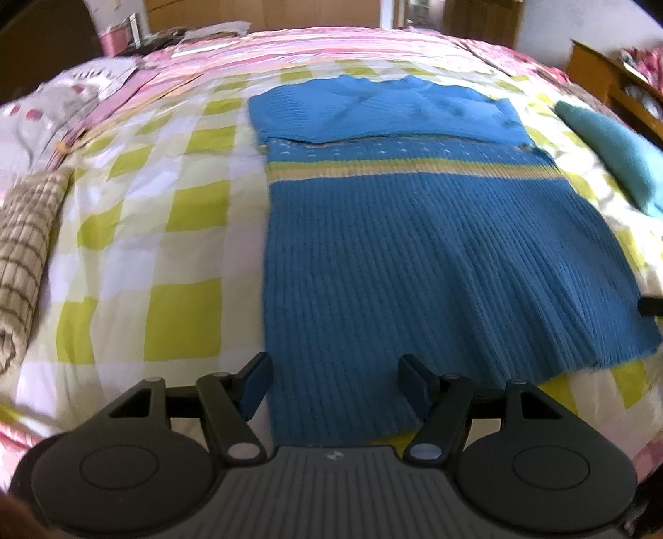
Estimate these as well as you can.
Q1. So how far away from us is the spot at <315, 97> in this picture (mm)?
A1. The camera is 305mm from the spot at <315, 97>.

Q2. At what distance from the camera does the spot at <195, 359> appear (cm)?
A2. Maybe 16.3cm.

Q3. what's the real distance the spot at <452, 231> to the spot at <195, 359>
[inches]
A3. I get 7.5in.

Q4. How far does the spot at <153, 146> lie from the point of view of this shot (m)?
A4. It's roughly 0.300m from the lens.

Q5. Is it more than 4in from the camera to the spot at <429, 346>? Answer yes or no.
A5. yes

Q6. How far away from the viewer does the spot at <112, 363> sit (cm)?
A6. Roughly 15.8cm from the viewpoint.

